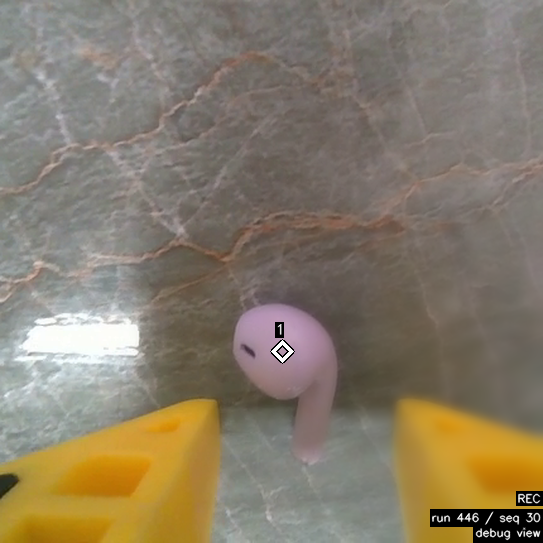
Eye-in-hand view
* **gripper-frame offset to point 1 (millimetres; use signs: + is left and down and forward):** [4, -19, -3]
